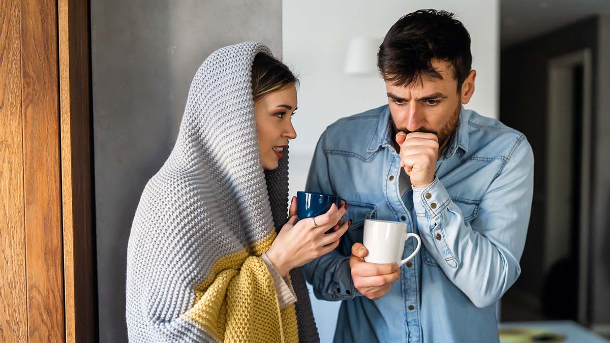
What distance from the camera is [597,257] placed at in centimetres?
370

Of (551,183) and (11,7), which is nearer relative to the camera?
(11,7)

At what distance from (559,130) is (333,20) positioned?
138 inches

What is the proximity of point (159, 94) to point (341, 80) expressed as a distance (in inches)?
23.2

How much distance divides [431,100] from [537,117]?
392 centimetres

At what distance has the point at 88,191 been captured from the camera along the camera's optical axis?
4.08ft

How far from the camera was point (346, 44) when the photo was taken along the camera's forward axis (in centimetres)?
155

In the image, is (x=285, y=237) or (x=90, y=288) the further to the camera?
(x=90, y=288)

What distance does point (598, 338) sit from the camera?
2.09 meters

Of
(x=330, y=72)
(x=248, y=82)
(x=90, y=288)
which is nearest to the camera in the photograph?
(x=248, y=82)

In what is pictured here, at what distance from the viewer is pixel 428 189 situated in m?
1.03

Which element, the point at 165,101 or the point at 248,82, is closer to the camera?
the point at 248,82

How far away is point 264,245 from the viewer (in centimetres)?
105

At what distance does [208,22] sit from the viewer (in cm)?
133

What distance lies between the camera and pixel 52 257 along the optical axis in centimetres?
110

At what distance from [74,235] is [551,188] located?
165 inches

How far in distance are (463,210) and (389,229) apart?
0.95 ft

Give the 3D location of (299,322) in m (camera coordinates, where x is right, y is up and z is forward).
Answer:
(-0.01, -0.38, 1.17)

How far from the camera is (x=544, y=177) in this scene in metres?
4.33

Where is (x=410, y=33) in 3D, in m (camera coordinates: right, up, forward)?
(0.25, 0.32, 1.10)

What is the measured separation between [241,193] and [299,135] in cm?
51

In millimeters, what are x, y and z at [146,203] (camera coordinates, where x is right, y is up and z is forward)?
(-320, -65, 950)

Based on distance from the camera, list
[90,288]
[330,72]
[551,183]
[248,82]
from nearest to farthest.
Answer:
[248,82] → [90,288] → [330,72] → [551,183]
